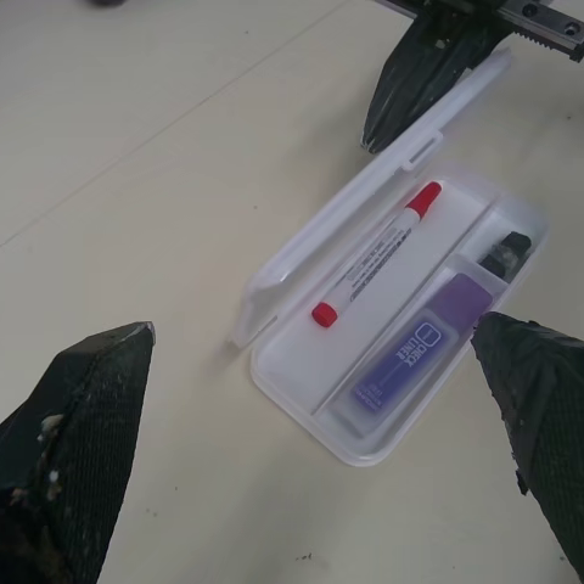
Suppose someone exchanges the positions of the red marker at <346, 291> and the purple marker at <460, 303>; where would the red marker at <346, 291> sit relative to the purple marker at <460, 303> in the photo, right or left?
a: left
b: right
b
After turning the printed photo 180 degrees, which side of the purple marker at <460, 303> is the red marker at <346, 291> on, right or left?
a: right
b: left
a
